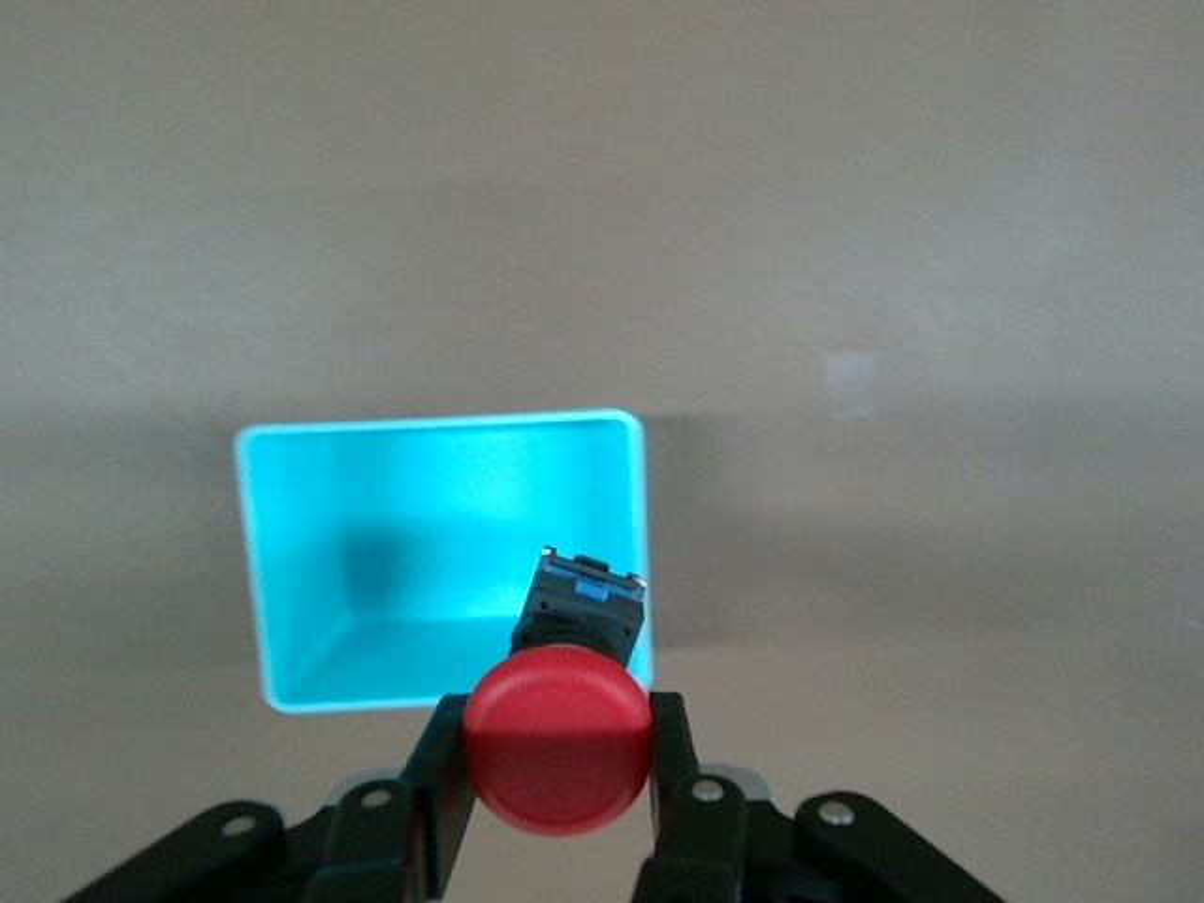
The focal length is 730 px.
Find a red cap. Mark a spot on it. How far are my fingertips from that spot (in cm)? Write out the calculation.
Where the fingertips would meet: pixel (562, 735), depth ≈ 16.4 cm
Red cap: pixel (557, 723), depth ≈ 13.8 cm
Ahead = object depth - fingertip depth = 13.8 - 16.4 = -2.6 cm
Right of the fingertips ≈ 0.1 cm
Down from the fingertips ≈ -1.2 cm
Straight-line distance = √(ahead² + right² + down²) = √((-2.6)² + 0.1² + (-1.2)²) = 2.9 cm
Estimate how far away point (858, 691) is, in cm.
35.1
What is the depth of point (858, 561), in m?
0.343
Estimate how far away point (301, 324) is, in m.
0.318
